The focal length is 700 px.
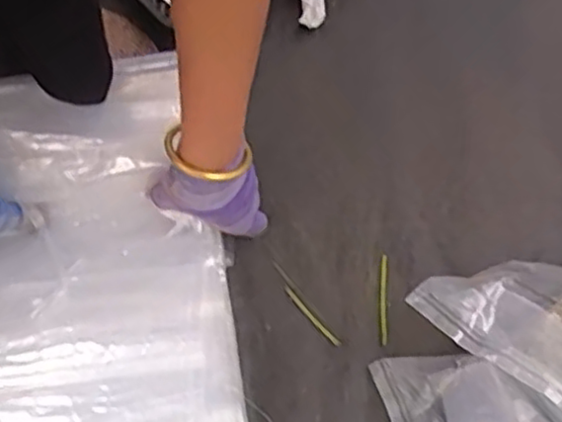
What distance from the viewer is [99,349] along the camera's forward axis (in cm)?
59.0

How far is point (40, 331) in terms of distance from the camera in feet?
1.974

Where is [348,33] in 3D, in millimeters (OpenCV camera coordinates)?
(74, -194, 768)

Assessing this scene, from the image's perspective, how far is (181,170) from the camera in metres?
0.570

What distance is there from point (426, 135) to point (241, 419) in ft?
1.131

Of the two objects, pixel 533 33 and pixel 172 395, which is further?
pixel 533 33

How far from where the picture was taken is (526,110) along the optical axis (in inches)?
28.69

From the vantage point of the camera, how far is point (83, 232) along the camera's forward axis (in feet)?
2.142

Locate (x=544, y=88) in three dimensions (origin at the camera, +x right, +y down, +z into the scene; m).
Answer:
(0.278, -0.129, 0.734)

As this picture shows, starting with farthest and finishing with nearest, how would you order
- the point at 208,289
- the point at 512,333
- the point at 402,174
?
the point at 402,174
the point at 208,289
the point at 512,333

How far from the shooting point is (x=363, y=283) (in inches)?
26.45

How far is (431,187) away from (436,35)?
0.179 m

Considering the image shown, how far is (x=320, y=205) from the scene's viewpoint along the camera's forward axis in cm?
69.7

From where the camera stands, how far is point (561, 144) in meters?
0.718

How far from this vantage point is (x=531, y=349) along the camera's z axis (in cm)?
53.1

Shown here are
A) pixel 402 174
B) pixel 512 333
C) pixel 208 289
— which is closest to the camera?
pixel 512 333

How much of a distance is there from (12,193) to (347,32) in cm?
38.4

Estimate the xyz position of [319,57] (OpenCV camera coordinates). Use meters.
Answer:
(0.041, -0.164, 0.752)

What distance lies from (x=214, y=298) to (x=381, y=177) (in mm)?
214

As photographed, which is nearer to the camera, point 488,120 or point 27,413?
point 27,413

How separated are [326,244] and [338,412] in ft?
0.522

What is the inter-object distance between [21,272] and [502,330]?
422mm

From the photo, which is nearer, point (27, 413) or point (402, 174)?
point (27, 413)
